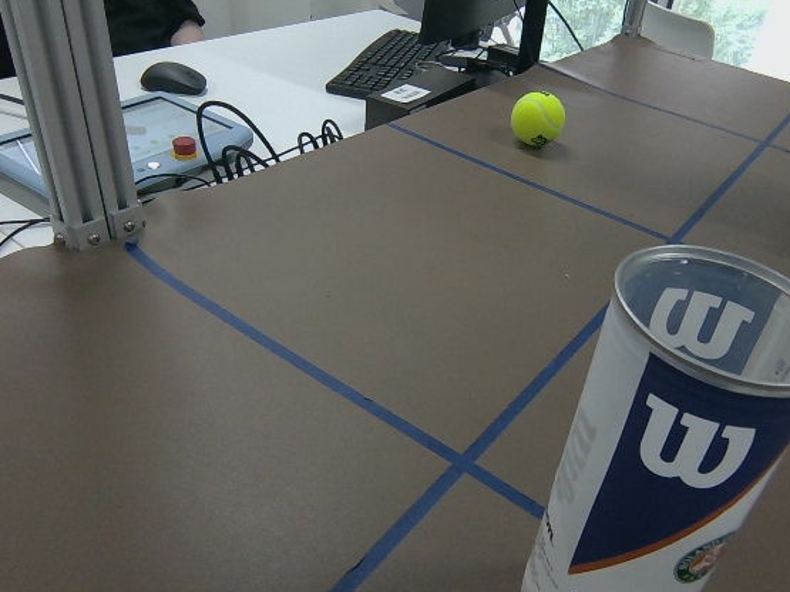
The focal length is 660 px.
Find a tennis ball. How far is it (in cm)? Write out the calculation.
Pixel: (538, 114)
Endpoints: (538, 91), (538, 147)
Apparent size = 147 - 91 = 56 px
Actual size ≈ 6.8 cm
Distance = focal length * actual size / apparent size = 660 * 6.8 / 56 = 80.1 cm
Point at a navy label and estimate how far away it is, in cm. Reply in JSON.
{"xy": [698, 444], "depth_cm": 21.3}
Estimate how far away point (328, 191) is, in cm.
69.5
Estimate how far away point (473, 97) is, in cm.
98.2
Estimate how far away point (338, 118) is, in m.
1.122
